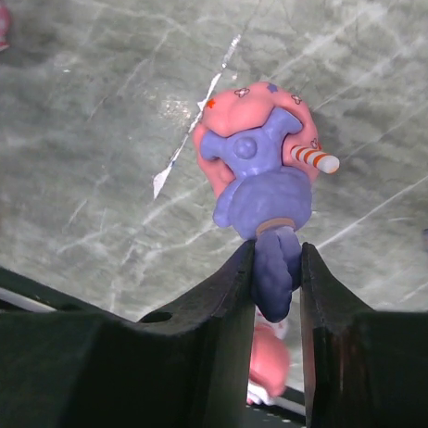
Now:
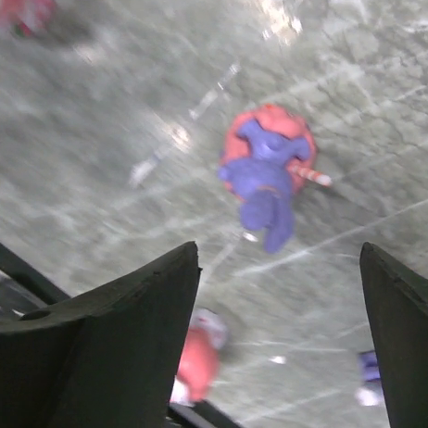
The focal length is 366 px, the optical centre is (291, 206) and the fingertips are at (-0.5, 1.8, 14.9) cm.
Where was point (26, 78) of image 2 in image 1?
[5, 107]
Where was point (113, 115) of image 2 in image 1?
[112, 126]
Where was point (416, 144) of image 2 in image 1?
out of view
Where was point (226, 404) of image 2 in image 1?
[301, 383]
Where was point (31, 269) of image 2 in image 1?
[75, 299]
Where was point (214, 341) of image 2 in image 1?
[278, 332]
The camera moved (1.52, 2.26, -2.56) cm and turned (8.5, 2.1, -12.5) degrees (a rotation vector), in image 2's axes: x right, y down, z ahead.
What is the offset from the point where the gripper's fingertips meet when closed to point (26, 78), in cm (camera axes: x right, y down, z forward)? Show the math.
Match in image 1: (5, 107)
Lens distortion: small
With the camera's turn undone = (5, 107) rotated by (-8.5, -2.1, 12.5) degrees = (18, 102)
Parallax in y = 102 - 78 = 24 px
Pixels from centre = 102 - 206 = -104 px
Depth = (focal length · move down - pixels from centre · move ahead) / parallax = (366 · 2.26 - (-104) · (-2.56)) / 24 = (827.16 - 266.24) / 24 = 560.92 / 24 = 23.4 cm
Right of the camera ≈ -17.2 cm
Down from the camera ≈ -8.3 cm
Offset = (right, down, depth) - fingertips = (-17.2, -8.3, 23.4) - (-0.5, 1.8, 14.9) = (-16.7, -10.1, 8.5) cm
Between the fingers? no
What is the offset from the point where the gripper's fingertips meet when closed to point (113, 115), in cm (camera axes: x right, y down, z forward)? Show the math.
Match in image 1: (112, 126)
Lens distortion: small
With the camera's turn undone = (112, 126) rotated by (-8.5, -2.1, 12.5) degrees = (116, 143)
Parallax in y = 143 - 115 = 28 px
Pixels from centre = 143 - 206 = -63 px
Depth = (focal length · move down - pixels from centre · move ahead) / parallax = (366 · 2.26 - (-63) · (-2.56)) / 28 = (827.16 - 161.28) / 28 = 665.88 / 28 = 23.8 cm
Right of the camera = (x - centre x) · depth / focal length = (113 - 291) · 23.8 / 366 = -11.6 cm
Down from the camera = (y - centre y) · depth / focal length = (115 - 206) · 23.8 / 366 = -5.9 cm
Offset = (right, down, depth) - fingertips = (-11.6, -5.9, 23.8) - (-0.5, 1.8, 14.9) = (-11.1, -7.7, 8.9) cm
Between the fingers? no
